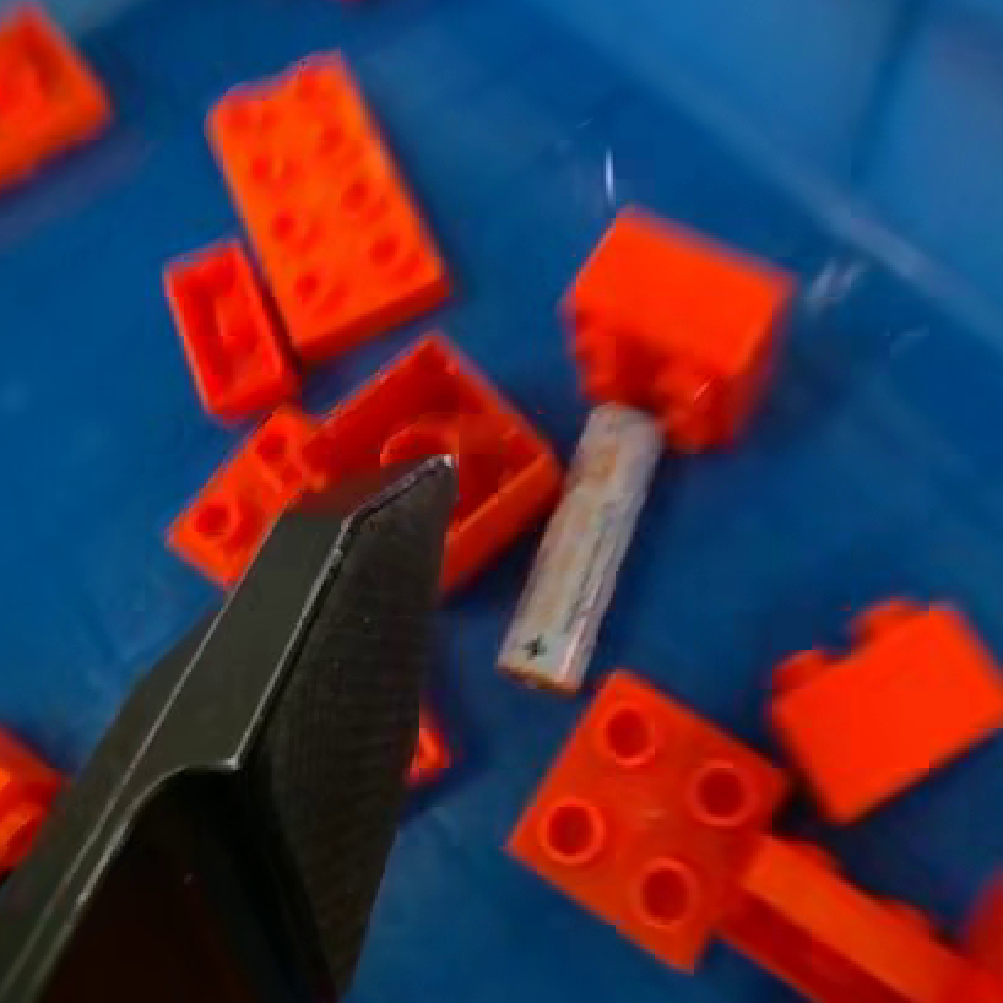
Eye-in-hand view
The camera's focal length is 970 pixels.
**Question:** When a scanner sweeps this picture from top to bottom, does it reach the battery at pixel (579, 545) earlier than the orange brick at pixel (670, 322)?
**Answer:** no

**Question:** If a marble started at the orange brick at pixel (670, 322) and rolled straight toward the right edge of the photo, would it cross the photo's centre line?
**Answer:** no

